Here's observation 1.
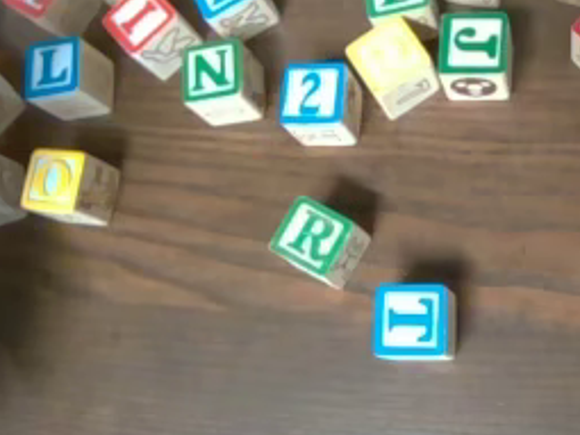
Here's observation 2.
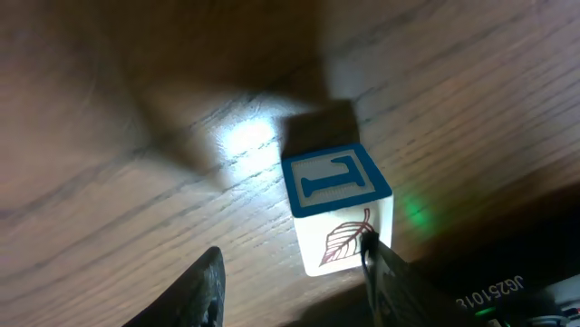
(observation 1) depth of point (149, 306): 382 mm.
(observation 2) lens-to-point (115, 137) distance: 93 mm.
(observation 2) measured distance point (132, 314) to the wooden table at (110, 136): 104 mm.
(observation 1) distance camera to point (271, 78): 388 mm.
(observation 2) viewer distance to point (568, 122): 115 mm.
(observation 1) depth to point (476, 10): 355 mm.
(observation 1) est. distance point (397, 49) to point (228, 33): 96 mm.
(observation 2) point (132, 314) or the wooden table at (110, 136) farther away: Point (132, 314).
